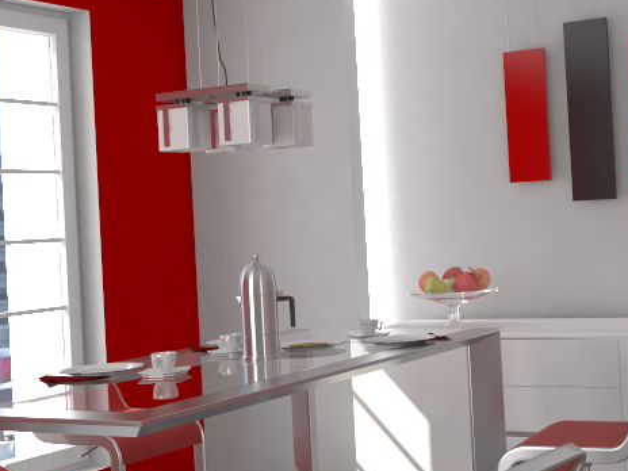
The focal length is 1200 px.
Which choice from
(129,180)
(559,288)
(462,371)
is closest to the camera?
(462,371)

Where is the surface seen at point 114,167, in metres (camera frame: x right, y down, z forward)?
(-0.93, -0.32, 5.74)

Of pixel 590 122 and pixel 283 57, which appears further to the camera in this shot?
pixel 283 57

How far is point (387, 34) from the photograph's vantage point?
5817 mm

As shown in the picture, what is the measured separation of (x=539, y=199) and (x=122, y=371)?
279 cm

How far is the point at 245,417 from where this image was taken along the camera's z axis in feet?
20.0

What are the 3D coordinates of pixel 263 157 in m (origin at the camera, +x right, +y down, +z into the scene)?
(-0.25, -0.39, 5.98)

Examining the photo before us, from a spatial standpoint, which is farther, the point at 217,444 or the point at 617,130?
the point at 217,444

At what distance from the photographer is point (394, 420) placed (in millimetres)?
5093

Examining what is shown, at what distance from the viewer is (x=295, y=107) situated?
3.28m

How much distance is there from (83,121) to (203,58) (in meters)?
0.79

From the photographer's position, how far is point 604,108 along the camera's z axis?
5.18 m

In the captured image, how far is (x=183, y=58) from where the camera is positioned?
6204 mm

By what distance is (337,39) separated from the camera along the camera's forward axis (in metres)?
5.73

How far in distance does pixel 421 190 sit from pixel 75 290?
168 cm

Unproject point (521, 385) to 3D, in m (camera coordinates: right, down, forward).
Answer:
(0.83, 0.60, 4.77)

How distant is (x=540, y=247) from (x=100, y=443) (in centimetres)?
240

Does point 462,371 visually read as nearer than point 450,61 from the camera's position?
Yes

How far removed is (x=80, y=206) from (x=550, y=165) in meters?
2.18

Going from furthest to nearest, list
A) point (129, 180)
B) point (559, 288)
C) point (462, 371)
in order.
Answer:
point (129, 180), point (559, 288), point (462, 371)

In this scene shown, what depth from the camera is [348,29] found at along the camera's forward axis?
574 cm

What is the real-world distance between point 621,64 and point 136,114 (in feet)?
7.63

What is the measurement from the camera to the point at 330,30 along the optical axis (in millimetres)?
5748
